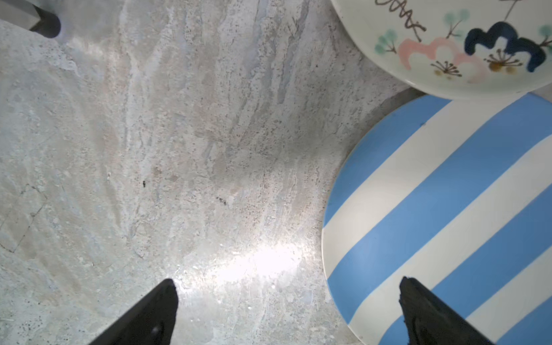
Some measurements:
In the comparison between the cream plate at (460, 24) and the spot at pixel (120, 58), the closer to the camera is the cream plate at (460, 24).
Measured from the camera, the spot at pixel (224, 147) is 16.6 centimetres away.
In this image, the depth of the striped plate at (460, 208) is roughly 15.8 centimetres.
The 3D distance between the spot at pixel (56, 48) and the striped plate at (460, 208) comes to 30.9 centimetres.
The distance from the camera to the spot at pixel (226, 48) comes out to 15.6 centimetres.
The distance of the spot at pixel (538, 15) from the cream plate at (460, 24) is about 4.7 centimetres.
